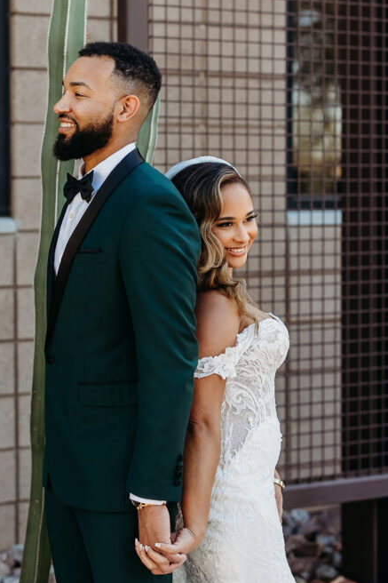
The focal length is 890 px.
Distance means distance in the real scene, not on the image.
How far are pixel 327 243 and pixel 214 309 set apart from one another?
2.74 m

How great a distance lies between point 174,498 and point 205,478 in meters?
0.12

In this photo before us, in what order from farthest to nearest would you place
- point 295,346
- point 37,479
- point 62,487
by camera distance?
point 295,346 → point 37,479 → point 62,487

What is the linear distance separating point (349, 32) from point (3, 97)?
1612 mm

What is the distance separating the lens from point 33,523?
2411 mm

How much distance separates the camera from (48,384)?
1.92 meters

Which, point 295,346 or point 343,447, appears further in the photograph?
point 295,346

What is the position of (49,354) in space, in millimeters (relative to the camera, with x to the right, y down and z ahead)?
(-309, 133, 1902)

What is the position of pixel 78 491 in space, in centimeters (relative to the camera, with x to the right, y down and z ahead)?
(-23, 40, 181)

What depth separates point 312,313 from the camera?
4.48 metres

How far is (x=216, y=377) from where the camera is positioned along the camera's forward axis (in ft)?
6.05

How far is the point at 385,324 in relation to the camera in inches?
140

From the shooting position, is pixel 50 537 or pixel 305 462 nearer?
pixel 50 537

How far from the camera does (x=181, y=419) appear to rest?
171 centimetres

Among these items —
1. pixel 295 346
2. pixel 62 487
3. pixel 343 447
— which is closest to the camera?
pixel 62 487

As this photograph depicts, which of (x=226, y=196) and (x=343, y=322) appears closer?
(x=226, y=196)

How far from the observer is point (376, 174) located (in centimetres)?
351

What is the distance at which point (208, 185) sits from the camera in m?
1.90

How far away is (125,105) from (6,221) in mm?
2238

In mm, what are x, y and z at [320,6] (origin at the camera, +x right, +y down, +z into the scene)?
(673, -1504, 4645)

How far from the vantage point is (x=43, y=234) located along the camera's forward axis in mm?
2331

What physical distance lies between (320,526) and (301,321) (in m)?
1.02

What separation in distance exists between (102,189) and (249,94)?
2.64 metres
